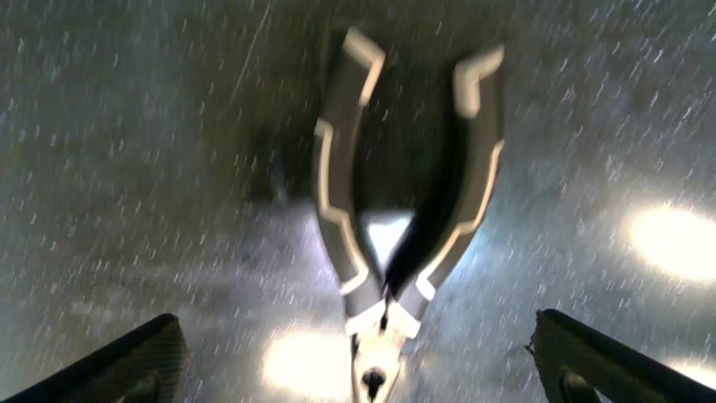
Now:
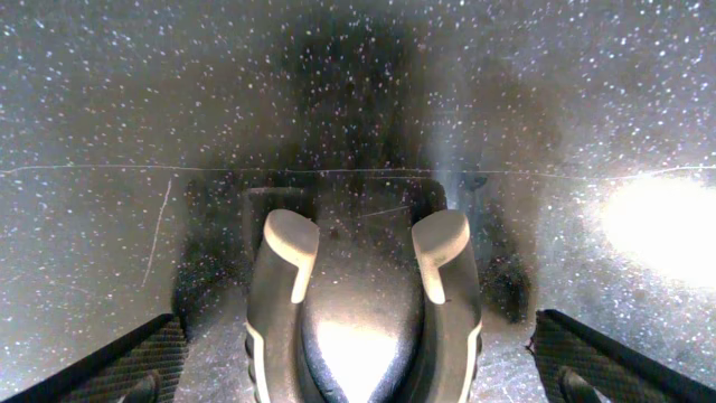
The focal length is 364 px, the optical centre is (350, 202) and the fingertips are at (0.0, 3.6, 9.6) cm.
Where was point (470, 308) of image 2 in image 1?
[496, 125]
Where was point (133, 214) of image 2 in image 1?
[234, 35]
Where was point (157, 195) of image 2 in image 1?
[256, 16]
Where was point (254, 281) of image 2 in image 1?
[329, 87]
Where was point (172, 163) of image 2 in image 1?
out of view
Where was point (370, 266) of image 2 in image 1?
[415, 106]
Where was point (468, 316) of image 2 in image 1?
[493, 133]
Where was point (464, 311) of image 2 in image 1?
[491, 128]
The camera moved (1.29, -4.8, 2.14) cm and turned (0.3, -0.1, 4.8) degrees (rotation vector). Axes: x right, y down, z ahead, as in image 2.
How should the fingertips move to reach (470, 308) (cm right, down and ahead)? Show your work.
Same point in image 1: (496, 125)
Lens distortion: small
Corrected for the turn = (496, 125) rotated by (-0.3, 0.1, -4.8) degrees = (490, 115)
Parallax in y = 115 − 308 = -193 px
Pixels from centre = 115 − 202 = -87 px
Depth = (focal length × move down − pixels from centre × move ahead) / parallax = (364 × (-4.8) − (-87) × 2.14) / (-193) = (-1747.2 − (-186.18)) / (-193) = -1561.02 / (-193) = 8.1 cm
Right of the camera = (x − centre x) × depth / focal length = (470 − 350) × 8.1 / 364 = 2.7 cm
Down from the camera = (y − centre y) × depth / focal length = (308 − 202) × 8.1 / 364 = 2.4 cm
Offset = (right, down, depth) − fingertips = (2.7, 2.4, 8.1) − (0.0, 3.6, 9.6) = (2.7, -1.2, -1.5) cm
Between the fingers? maybe
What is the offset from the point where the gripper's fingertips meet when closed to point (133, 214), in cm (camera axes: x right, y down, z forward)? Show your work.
Same point in image 1: (234, 35)
Lens distortion: small
Corrected for the turn = (234, 35) rotated by (-0.3, 0.1, -4.8) degrees = (222, 48)
Parallax in y = 48 − 214 = -166 px
Pixels from centre = 48 − 202 = -154 px
Depth = (focal length × move down − pixels from centre × move ahead) / parallax = (364 × (-4.8) − (-154) × 2.14) / (-166) = (-1747.2 − (-329.56)) / (-166) = -1417.64 / (-166) = 8.5 cm
Right of the camera = (x − centre x) × depth / focal length = (133 − 350) × 8.5 / 364 = -5.1 cm
Down from the camera = (y − centre y) × depth / focal length = (214 − 202) × 8.5 / 364 = 0.3 cm
Offset = (right, down, depth) − fingertips = (-5.1, 0.3, 8.5) − (0.0, 3.6, 9.6) = (-5.1, -3.3, -1.1) cm
Between the fingers? no
